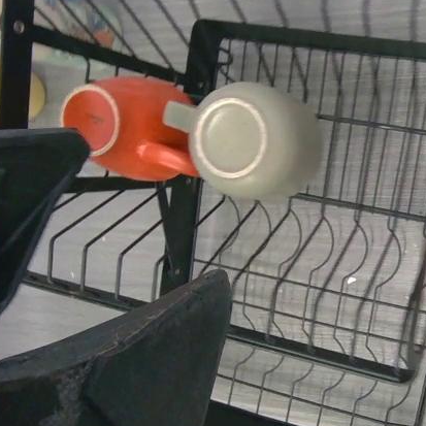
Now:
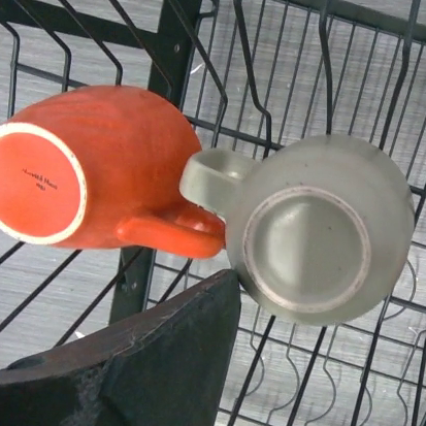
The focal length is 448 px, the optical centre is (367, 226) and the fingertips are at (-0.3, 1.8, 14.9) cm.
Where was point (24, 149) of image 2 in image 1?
[87, 101]
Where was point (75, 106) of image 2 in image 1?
[117, 80]
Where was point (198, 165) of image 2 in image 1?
[173, 103]
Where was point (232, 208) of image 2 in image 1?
[189, 121]
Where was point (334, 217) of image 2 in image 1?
[246, 116]
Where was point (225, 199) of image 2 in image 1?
[186, 118]
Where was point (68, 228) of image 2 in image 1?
[107, 145]
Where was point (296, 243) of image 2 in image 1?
[224, 134]
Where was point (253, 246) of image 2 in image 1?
[200, 138]
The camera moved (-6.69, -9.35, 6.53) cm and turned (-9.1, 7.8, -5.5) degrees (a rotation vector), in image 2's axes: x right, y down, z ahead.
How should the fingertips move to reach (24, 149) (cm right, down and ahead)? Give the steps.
Match in image 1: (87, 101)
Lens distortion: small
Without the rotation = (87, 101) rotated by (9.1, -7.8, 5.5) degrees = (-11, -34)
Parallax in y = -34 - 149 = -183 px
Pixels from centre = -34 - 226 = -260 px
Depth = (focal length · move down - pixels from centre · move ahead) / parallax = (448 · (-9.35) - (-260) · 6.53) / (-183) = (-4188.8 - (-1697.8)) / (-183) = -2491 / (-183) = 13.6 cm
Right of the camera ≈ -10.6 cm
Down from the camera ≈ -2.4 cm
From the fingertips = (right, down, depth) - fingertips = (-10.6, -2.4, 13.6) - (-0.3, 1.8, 14.9) = (-10.3, -4.2, -1.3) cm
Between the fingers? no
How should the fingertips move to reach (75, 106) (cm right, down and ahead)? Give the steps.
Match in image 1: (117, 80)
Lens distortion: small
Without the rotation = (117, 80) rotated by (9.1, -7.8, 5.5) degrees = (28, -54)
Parallax in y = -54 - 106 = -160 px
Pixels from centre = -54 - 226 = -280 px
Depth = (focal length · move down - pixels from centre · move ahead) / parallax = (448 · (-9.35) - (-280) · 6.53) / (-160) = (-4188.8 - (-1828.4)) / (-160) = -2360.4 / (-160) = 14.8 cm
Right of the camera ≈ -9.8 cm
Down from the camera ≈ -4.0 cm
From the fingertips = (right, down, depth) - fingertips = (-9.8, -4.0, 14.8) - (-0.3, 1.8, 14.9) = (-9.5, -5.8, -0.1) cm
Between the fingers? no
